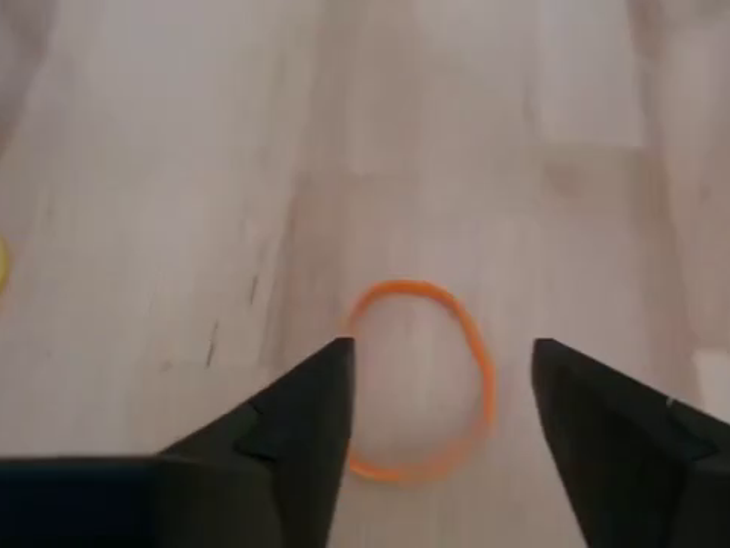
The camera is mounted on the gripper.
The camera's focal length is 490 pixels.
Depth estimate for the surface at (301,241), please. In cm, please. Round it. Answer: 18cm
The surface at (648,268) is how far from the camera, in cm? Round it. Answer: 17cm
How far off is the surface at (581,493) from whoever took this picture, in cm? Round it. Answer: 8cm
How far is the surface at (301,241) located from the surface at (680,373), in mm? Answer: 135mm
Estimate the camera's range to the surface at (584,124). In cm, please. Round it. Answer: 19cm
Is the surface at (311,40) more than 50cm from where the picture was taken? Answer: no
